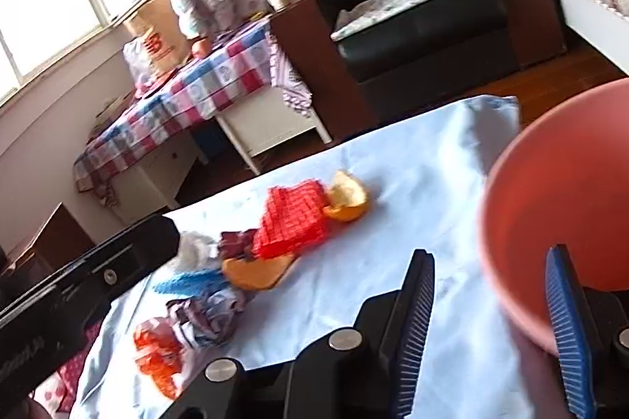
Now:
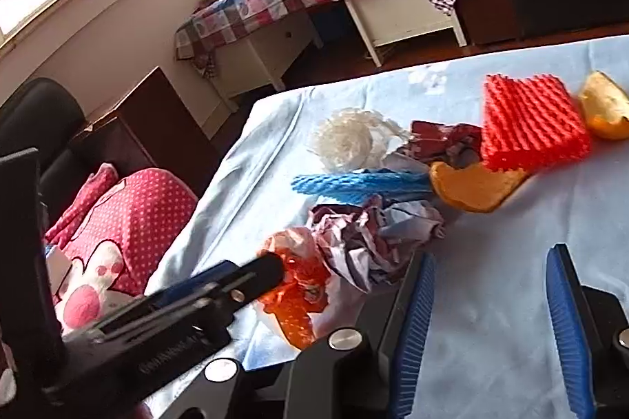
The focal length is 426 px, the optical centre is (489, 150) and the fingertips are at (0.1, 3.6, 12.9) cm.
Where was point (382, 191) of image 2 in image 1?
[203, 284]
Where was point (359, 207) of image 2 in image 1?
[193, 297]
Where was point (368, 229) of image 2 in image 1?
[190, 310]
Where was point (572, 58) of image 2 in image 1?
[333, 160]
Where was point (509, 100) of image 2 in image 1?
[278, 205]
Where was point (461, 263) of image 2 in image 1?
[254, 326]
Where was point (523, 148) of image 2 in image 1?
[277, 240]
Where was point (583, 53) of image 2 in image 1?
[341, 154]
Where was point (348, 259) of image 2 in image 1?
[182, 331]
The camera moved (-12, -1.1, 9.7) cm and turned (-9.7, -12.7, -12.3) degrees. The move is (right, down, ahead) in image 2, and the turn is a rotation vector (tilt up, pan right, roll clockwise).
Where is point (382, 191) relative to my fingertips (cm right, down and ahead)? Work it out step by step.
In image 1: (203, 284)
Lens distortion: too large to triangulate
Estimated depth ≈ 24.1 cm
Right of the camera = (x − centre x) × depth / focal length = (382 − 489) × 24.1 / 426 = -6.1 cm
Down from the camera = (y − centre y) × depth / focal length = (191 − 150) × 24.1 / 426 = 2.3 cm
Offset = (right, down, depth) − fingertips = (-6.1, 2.3, 24.1) − (0.1, 3.6, 12.9) = (-6.2, -1.3, 11.2) cm
Between the fingers? no
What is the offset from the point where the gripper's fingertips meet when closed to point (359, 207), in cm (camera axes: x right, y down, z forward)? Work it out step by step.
In image 1: (193, 297)
Lens distortion: too large to triangulate
Estimated depth ≈ 24.8 cm
Right of the camera ≈ -7.9 cm
Down from the camera ≈ 3.4 cm
Offset = (right, down, depth) − fingertips = (-7.9, 3.4, 24.8) − (0.1, 3.6, 12.9) = (-8.0, -0.2, 11.9) cm
Between the fingers? no
